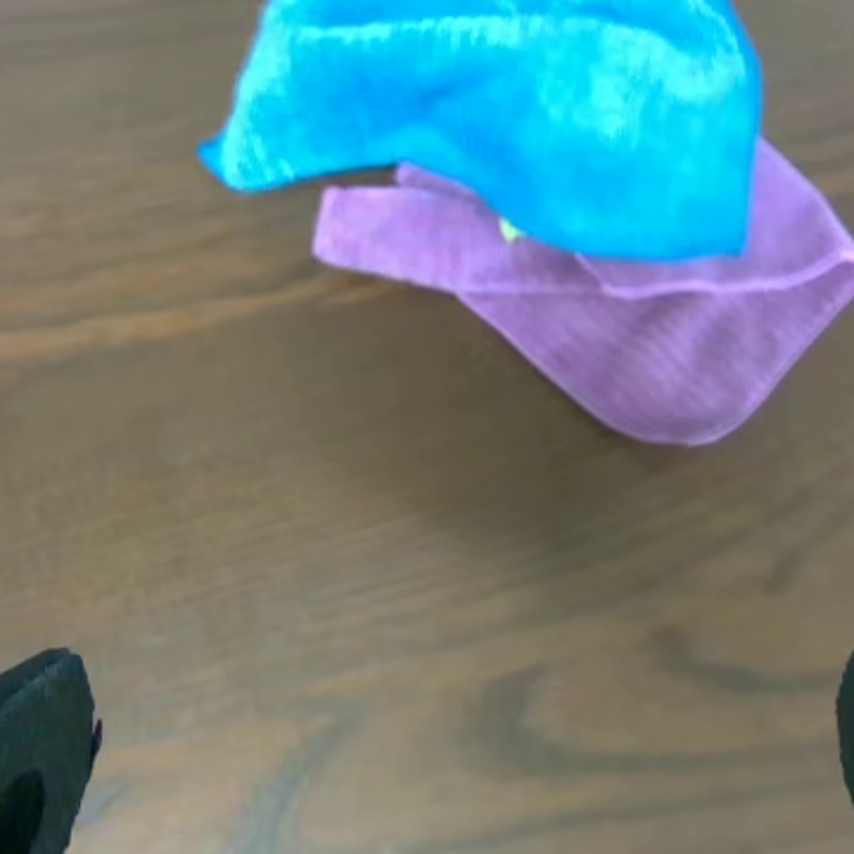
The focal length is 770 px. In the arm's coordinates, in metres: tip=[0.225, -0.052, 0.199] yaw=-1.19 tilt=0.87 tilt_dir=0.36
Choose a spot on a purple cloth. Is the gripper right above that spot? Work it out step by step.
Purple cloth: pixel (667, 342)
Going straight down, the gripper lands at: (439, 757)
Offset right in the image ≈ 0.101 m
Offset up in the image ≈ 0.174 m
Image right, in the arm's axes = (cos(yaw), sin(yaw)) = (cos(-1.19), sin(-1.19)) = (0.372, -0.928)
Image up, in the arm's axes = (-sin(yaw), cos(yaw)) = (0.928, 0.372)
Move = offset right * image right + offset up * image up = 0.101 * (0.372, -0.928) + 0.174 * (0.928, 0.372) = (0.199, -0.029) m
Goal = tip + move = (0.225, -0.052) + (0.199, -0.029) = (0.424, -0.081) m
Distance to move = sqrt(0.199^2 + (-0.029)^2) = 0.201 m
Lined up (within 0.02 m)? 0.201 >= 0.02, so no
